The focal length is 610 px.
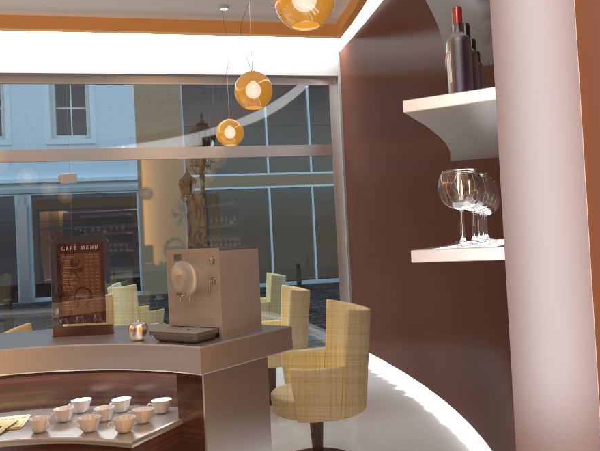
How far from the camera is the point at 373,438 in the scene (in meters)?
4.36

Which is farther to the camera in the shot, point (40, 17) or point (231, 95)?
point (231, 95)

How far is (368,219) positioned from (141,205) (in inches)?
105

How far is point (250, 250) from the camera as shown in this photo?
95.0 inches

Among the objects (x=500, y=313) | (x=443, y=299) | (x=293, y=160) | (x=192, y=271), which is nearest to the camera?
(x=192, y=271)

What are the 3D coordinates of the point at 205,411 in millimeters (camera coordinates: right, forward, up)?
(-342, 2183, -669)

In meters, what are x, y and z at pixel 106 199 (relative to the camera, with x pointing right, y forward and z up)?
(-2.28, 7.10, 0.30)

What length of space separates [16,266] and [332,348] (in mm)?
4342

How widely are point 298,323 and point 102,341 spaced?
3142 millimetres

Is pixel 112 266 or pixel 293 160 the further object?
pixel 293 160

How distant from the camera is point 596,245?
1.83 metres

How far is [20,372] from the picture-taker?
7.51ft

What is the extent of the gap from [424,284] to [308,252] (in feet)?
8.32

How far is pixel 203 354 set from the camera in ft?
6.95

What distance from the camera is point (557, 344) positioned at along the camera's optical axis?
153cm

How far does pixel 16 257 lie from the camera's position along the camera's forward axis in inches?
270

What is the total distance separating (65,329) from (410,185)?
3657 millimetres

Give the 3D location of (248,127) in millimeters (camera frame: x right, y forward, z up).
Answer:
(-634, 7493, 1213)

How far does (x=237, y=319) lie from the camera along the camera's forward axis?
7.62ft

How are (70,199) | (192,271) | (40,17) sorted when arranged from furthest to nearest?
(70,199) → (40,17) → (192,271)

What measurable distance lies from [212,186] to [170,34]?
5.93 ft

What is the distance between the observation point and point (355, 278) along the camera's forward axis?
742 cm
